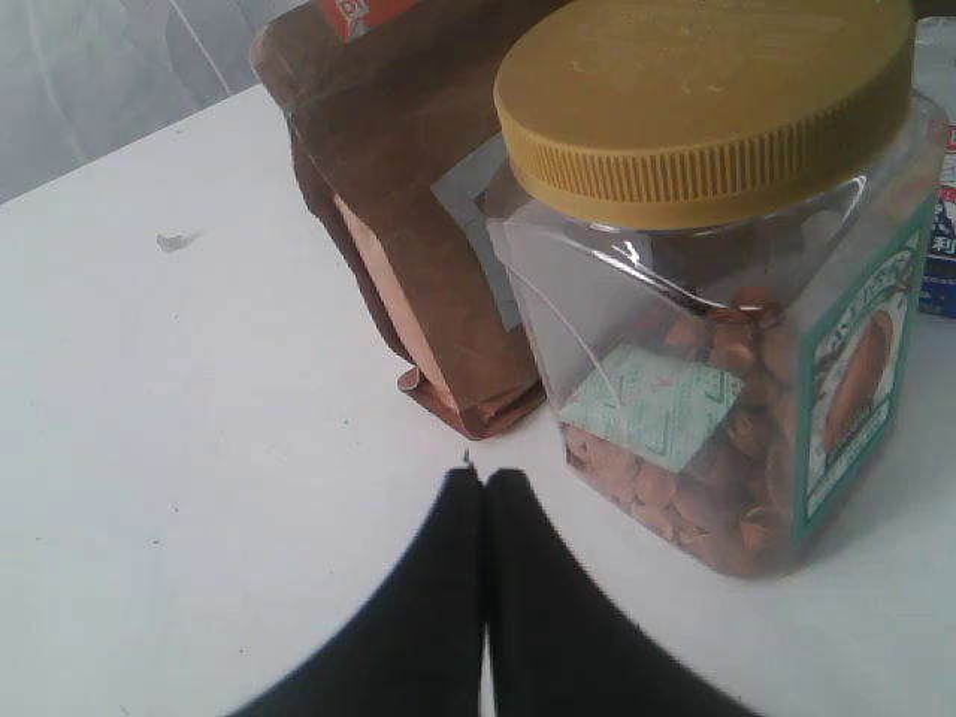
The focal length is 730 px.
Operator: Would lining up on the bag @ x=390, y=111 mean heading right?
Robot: no
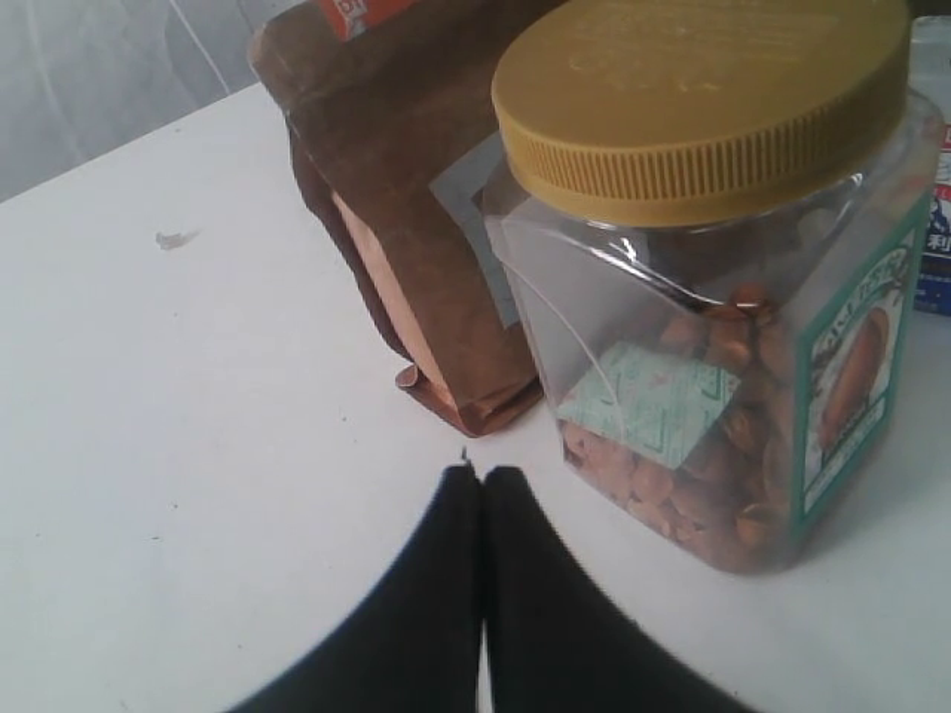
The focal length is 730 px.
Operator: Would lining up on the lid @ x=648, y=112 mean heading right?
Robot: yes
